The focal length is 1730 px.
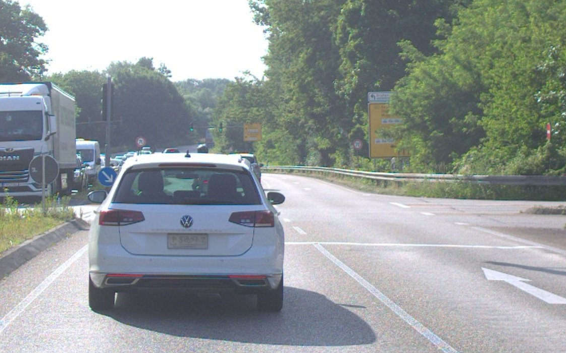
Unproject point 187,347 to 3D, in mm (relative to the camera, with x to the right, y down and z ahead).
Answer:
(-737, 1306, 13277)

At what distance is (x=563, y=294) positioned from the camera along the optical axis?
19.0 metres

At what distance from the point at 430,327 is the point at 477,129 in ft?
206

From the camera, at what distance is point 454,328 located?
49.6ft

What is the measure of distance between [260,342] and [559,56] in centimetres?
5600

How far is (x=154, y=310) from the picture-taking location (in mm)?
14269

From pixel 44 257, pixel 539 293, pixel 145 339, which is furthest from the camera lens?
pixel 44 257

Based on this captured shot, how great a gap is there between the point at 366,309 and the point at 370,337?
99.4 inches

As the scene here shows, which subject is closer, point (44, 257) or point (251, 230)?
point (251, 230)

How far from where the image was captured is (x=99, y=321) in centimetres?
1499

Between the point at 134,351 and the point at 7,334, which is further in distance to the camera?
the point at 7,334

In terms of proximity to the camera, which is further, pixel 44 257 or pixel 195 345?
pixel 44 257

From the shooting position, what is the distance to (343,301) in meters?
17.4

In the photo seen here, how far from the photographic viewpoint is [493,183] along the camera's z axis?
61.0 m

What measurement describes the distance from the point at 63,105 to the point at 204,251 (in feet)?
137

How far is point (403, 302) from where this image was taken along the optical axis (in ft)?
56.7

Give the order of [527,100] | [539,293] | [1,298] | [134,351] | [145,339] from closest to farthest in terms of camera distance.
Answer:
[134,351]
[145,339]
[1,298]
[539,293]
[527,100]

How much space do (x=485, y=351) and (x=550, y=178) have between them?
151ft

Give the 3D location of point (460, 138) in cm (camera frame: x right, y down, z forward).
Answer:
(783, -164, 7686)

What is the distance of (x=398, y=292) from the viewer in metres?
18.6

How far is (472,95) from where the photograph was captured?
259 feet

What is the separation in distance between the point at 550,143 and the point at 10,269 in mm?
47639

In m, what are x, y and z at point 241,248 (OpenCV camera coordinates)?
(-0.35, 0.60, 14.42)
